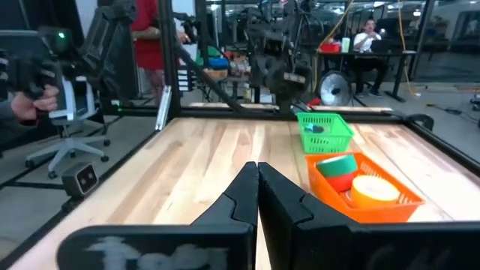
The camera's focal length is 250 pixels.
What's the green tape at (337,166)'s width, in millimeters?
31 mm
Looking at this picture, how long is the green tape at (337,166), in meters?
0.059 m
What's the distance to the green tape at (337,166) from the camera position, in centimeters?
39.4 cm
